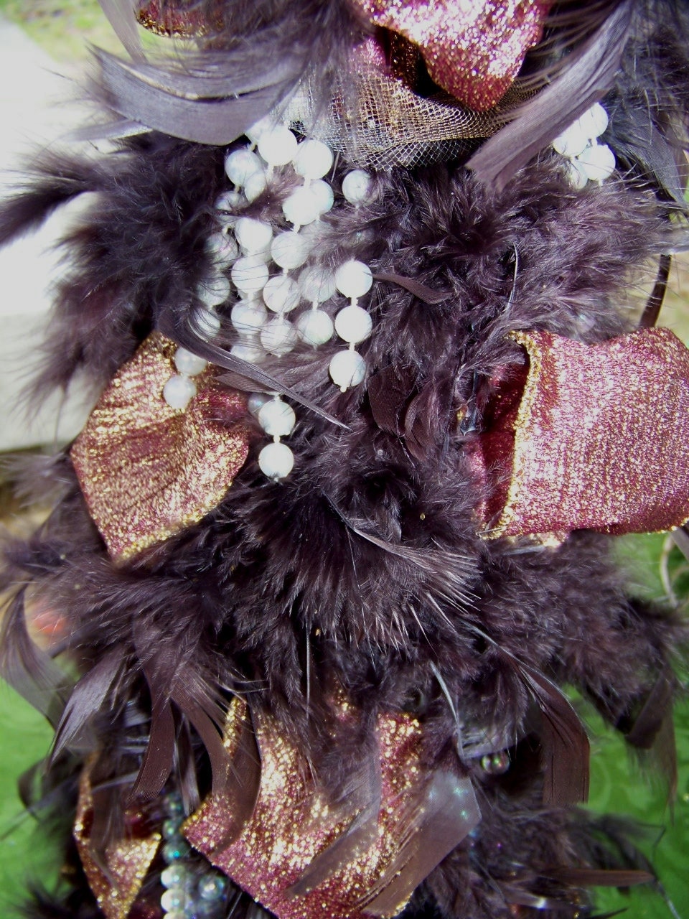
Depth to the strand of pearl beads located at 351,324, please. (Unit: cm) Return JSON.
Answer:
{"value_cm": 22.1}
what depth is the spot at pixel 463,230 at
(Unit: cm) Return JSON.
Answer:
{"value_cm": 21.6}
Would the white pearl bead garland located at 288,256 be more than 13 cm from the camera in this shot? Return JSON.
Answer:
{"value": true}
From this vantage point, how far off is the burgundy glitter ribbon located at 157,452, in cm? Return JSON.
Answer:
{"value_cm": 24.8}
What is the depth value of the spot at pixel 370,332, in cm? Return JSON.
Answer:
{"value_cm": 22.4}
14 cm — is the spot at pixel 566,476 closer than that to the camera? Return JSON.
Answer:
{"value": false}
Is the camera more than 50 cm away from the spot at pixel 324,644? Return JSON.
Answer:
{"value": false}
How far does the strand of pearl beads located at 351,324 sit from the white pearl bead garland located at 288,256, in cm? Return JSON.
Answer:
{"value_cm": 1.8}
